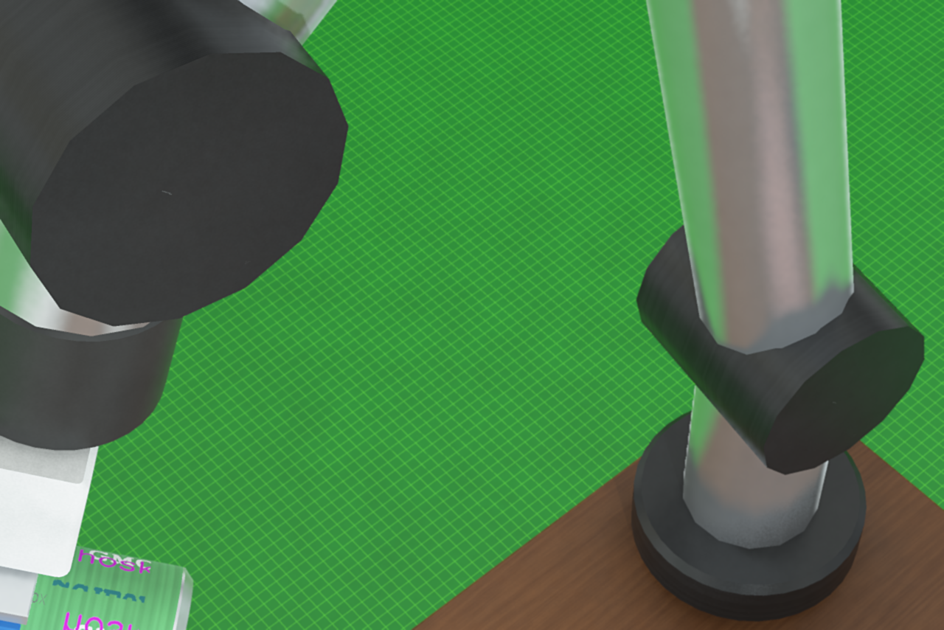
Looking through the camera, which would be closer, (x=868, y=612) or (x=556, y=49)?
(x=868, y=612)

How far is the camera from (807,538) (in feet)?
3.438

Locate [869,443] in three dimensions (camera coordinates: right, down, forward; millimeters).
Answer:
(408, 132, 2037)

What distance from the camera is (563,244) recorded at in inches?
86.94

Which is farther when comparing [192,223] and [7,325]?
[7,325]

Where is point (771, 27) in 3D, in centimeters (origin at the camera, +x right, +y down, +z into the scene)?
(10.8, -10.3, 71.6)

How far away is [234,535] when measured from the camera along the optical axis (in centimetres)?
198.0

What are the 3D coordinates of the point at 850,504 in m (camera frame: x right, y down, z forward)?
(0.202, 0.101, 1.061)

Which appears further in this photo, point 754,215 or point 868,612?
point 868,612

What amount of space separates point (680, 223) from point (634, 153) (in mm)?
117

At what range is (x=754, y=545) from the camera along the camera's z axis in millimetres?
1043

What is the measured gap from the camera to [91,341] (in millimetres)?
593

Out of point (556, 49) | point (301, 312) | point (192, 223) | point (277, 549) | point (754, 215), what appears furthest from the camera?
point (556, 49)

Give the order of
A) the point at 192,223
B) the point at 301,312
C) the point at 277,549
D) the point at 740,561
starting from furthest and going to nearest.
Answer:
1. the point at 301,312
2. the point at 277,549
3. the point at 740,561
4. the point at 192,223

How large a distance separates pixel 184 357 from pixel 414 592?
38.2 centimetres

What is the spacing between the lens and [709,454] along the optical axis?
100.2 centimetres

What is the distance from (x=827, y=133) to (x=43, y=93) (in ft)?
1.237

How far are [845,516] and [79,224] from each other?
2.069 feet

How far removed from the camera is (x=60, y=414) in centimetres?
61.7

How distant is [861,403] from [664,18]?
0.283 metres

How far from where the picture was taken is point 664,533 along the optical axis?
1.051 meters

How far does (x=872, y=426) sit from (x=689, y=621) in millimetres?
163

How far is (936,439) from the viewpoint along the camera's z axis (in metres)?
2.039
